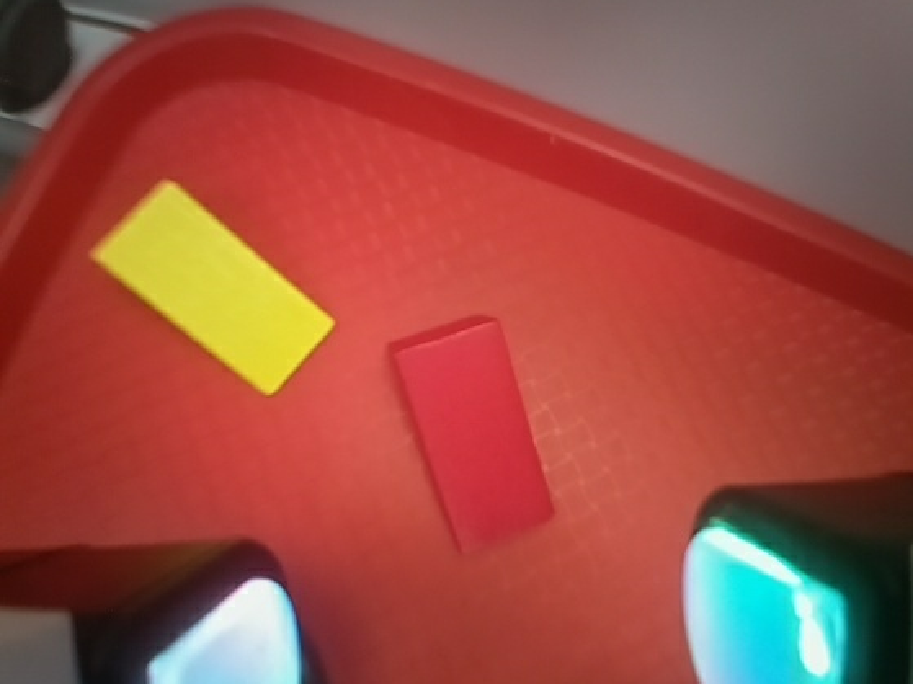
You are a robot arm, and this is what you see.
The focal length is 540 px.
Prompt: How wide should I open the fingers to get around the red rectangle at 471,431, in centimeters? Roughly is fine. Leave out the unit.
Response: 3

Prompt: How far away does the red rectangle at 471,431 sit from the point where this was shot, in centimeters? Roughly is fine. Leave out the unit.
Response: 14

